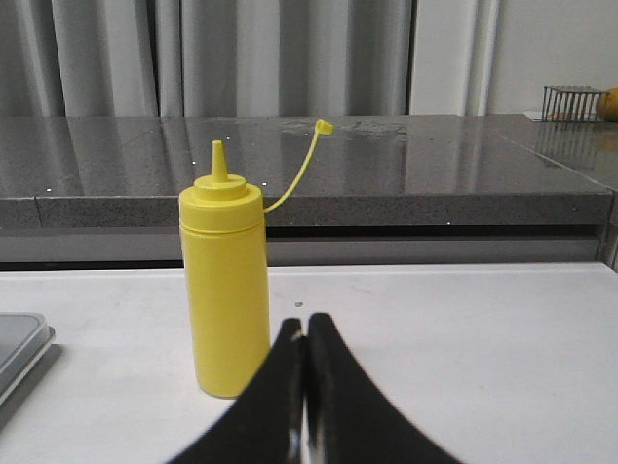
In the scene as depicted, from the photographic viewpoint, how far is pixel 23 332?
411mm

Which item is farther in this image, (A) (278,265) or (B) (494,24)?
(B) (494,24)

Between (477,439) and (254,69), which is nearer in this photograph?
(477,439)

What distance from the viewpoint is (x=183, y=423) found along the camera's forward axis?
14.60 inches

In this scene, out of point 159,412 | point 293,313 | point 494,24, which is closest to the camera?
point 159,412

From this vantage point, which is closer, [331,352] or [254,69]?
[331,352]

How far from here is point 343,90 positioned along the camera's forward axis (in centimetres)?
111.5

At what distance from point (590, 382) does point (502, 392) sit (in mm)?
78

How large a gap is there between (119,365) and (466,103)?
3.089 feet

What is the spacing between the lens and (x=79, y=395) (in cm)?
39.7

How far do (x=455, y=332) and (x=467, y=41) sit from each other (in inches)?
31.14

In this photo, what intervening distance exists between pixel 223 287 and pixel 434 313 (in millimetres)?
253

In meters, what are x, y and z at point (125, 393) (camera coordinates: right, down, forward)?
(-0.151, 0.133, 0.400)

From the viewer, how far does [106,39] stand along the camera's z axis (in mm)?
1073

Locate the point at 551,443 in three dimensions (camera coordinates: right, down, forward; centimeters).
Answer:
(17.3, 15.0, 35.0)

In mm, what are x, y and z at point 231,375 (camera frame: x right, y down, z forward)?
(-62, 115, 387)

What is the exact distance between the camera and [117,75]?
1.095 metres

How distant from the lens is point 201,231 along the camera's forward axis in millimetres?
335

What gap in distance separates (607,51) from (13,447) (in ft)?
4.116

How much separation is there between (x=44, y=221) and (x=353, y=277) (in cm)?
37.9

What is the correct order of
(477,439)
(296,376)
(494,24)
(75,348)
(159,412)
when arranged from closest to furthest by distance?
(296,376) < (477,439) < (159,412) < (75,348) < (494,24)

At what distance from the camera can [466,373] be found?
1.375 ft

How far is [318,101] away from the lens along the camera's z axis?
3.809 ft
